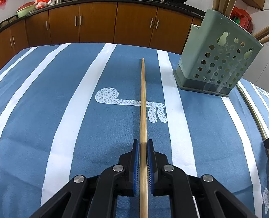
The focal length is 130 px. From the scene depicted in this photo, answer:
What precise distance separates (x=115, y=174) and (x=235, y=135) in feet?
0.641

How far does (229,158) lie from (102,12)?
1351 millimetres

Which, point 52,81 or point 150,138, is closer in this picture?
point 150,138

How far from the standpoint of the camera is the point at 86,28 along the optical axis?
3.401ft

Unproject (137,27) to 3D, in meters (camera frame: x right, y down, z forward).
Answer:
(0.014, -0.811, 1.071)

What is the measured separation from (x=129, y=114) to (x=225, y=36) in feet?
0.574

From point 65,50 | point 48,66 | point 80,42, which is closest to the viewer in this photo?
point 48,66

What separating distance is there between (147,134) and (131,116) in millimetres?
31

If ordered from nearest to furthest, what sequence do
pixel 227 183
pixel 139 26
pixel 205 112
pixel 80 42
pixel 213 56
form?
pixel 227 183, pixel 213 56, pixel 205 112, pixel 139 26, pixel 80 42

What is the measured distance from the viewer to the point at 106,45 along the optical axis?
11.21 inches

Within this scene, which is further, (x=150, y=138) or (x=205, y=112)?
(x=205, y=112)

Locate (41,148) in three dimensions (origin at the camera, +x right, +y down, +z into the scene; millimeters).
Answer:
(-107, 43, 109)

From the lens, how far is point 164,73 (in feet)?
0.762

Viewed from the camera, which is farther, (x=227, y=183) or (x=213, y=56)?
(x=213, y=56)

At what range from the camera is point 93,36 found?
3.689ft

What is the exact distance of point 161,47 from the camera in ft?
4.071

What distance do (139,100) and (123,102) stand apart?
2.2 cm

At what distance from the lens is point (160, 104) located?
17.6cm

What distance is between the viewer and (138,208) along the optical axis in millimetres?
88

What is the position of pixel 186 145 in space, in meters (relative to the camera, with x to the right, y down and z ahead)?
(0.062, 0.043, 0.138)

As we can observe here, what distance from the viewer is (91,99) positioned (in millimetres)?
166

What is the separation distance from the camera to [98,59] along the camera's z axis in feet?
0.780

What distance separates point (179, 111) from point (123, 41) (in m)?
1.255
